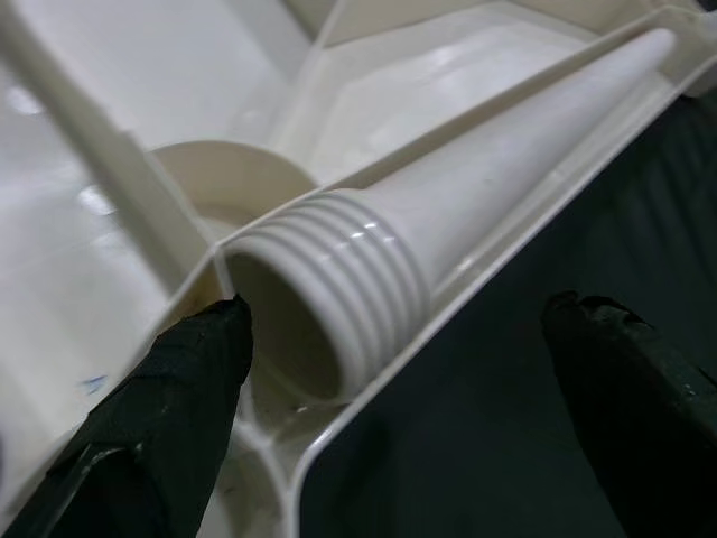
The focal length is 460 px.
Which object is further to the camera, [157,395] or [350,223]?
[350,223]

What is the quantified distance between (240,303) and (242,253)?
11 millimetres

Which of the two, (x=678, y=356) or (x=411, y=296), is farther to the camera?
(x=411, y=296)

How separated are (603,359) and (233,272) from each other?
75mm

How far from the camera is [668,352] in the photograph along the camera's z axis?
0.069 metres

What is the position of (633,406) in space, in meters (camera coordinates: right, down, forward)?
(0.042, 0.022, 0.070)

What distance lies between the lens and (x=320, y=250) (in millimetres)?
93

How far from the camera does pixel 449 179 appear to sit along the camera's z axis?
13.1 centimetres

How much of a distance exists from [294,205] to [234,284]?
2.3cm

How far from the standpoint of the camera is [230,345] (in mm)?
86

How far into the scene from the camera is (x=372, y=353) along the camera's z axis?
96 millimetres

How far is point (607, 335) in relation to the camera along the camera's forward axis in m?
0.076

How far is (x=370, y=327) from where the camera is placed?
0.095 meters

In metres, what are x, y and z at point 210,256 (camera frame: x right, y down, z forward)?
(-0.033, -0.002, 0.101)

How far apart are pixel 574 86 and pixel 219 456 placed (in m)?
0.190

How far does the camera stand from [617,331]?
0.075 metres

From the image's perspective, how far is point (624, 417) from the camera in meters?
0.072

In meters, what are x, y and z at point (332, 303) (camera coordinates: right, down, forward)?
(-0.005, 0.008, 0.091)

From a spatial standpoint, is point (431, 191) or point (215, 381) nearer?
point (215, 381)

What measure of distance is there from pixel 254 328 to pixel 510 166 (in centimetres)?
9.5
